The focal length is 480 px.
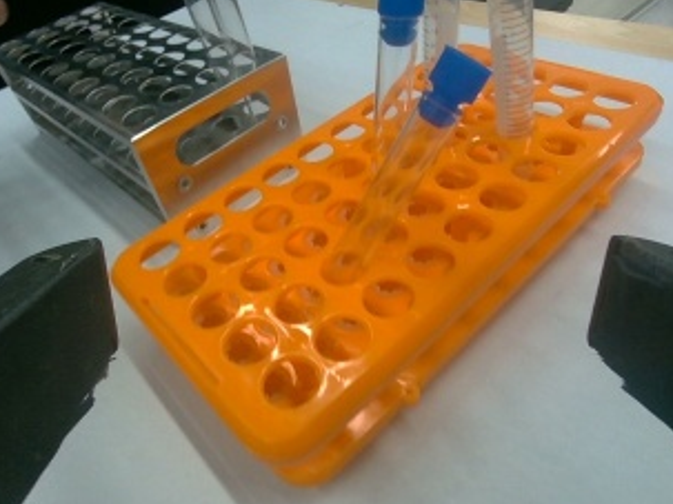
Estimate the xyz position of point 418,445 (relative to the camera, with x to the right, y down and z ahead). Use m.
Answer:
(0.030, 0.072, 0.180)

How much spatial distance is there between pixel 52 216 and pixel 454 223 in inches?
10.64

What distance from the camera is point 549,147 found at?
0.728 feet

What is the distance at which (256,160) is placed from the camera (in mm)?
287

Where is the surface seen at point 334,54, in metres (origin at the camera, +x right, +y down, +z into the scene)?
(-0.002, -0.177, 0.434)

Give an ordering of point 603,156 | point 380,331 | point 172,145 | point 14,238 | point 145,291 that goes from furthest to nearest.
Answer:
point 14,238
point 172,145
point 603,156
point 145,291
point 380,331

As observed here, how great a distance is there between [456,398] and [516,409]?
0.022 meters

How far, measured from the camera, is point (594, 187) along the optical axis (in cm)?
22.9

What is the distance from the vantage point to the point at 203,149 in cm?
26.2

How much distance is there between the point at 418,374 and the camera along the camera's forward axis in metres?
0.177

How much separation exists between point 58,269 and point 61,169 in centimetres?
33.7

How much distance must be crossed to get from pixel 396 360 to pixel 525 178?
0.104 meters

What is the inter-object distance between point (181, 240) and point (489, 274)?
126mm

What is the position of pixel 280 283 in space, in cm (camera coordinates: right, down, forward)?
(-2.1, 1.2, 18.0)

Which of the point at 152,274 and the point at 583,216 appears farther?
the point at 583,216

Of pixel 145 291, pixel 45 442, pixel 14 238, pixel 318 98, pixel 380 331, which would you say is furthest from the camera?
pixel 318 98

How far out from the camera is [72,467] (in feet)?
0.626

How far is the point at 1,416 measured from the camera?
0.197 ft

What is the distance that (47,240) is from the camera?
300 mm

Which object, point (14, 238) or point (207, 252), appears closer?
point (207, 252)

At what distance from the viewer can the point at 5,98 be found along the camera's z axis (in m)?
0.473

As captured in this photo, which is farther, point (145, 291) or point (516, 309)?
point (516, 309)

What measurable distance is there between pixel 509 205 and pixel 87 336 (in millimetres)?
170
